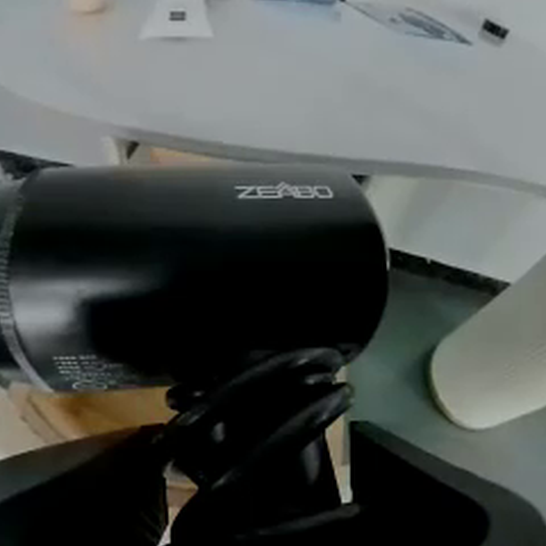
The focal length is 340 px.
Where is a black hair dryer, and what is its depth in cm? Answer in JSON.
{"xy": [180, 271], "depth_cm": 9.5}
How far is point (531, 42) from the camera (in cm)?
51.0
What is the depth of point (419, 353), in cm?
83.3
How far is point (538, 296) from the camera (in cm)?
51.4
